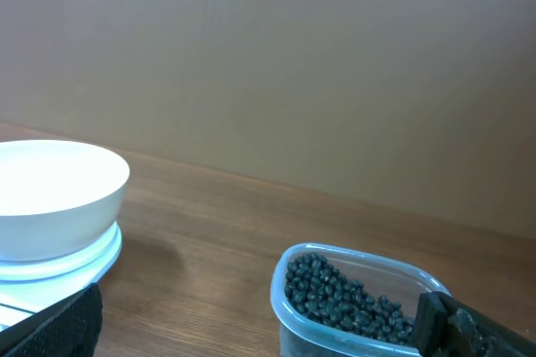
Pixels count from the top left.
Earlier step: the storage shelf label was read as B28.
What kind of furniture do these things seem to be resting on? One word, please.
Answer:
Table
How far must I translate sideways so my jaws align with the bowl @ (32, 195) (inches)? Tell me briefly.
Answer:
It comes to 10.4 inches left.
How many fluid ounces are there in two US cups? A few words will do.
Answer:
16 fluid ounces
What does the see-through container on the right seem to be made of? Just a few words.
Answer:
Clear plastic
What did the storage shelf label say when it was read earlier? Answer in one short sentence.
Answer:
The storage shelf label said B28.
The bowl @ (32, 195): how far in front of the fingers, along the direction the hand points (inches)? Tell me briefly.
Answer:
10.3 inches along the approach axis.
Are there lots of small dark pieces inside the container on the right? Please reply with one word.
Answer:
Yes
